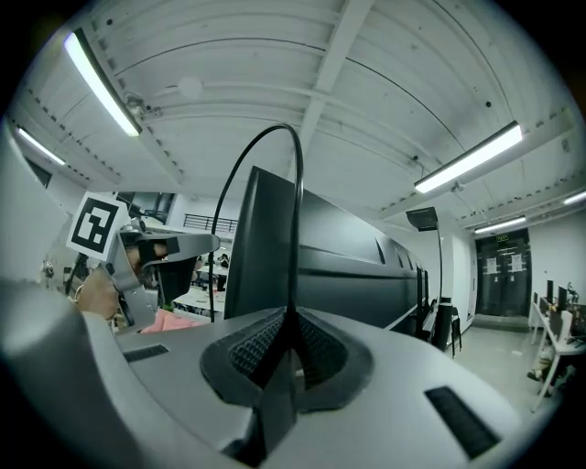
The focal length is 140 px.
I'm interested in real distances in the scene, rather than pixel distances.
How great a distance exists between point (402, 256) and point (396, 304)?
0.599ft

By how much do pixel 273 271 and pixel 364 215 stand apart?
2859 mm

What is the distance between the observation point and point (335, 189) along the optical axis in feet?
7.007

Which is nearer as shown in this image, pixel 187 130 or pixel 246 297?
pixel 246 297

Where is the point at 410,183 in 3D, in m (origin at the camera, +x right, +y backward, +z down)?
(1.758, -1.581, -0.803)

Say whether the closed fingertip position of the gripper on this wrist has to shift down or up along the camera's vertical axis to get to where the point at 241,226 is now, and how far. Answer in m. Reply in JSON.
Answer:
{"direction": "up", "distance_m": 0.065}

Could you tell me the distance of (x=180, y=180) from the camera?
1.981 m

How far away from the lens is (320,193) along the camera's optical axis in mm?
2348

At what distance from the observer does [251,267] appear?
13.2 centimetres

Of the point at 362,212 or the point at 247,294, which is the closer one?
the point at 247,294

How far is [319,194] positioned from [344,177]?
2.121 ft

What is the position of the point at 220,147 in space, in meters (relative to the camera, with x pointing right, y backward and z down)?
(-0.908, -1.445, -1.142)

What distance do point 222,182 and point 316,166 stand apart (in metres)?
1.683

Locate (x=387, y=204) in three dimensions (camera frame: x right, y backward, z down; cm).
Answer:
(185.6, -230.7, -64.2)

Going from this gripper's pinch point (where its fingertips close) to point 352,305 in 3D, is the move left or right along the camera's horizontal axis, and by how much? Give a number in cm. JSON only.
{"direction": "right", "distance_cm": 8.4}

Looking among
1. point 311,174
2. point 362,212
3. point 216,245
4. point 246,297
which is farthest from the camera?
point 362,212

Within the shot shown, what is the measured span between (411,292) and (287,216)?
52.3 centimetres

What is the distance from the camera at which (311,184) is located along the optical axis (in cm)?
210.5

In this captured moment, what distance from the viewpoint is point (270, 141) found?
1.345 meters

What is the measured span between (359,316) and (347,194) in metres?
2.410

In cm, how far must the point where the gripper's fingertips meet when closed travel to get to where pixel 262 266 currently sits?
4.6

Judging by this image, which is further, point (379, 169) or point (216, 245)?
point (379, 169)

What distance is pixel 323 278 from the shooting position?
141mm

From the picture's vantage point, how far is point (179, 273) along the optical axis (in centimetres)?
15.8

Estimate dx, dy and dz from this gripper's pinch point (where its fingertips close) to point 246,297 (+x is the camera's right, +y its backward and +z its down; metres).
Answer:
(-0.036, -0.016, 0.004)

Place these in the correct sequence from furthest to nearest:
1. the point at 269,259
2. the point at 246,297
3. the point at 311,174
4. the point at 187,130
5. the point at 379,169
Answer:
the point at 311,174, the point at 379,169, the point at 187,130, the point at 269,259, the point at 246,297

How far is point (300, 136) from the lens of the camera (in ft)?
3.465
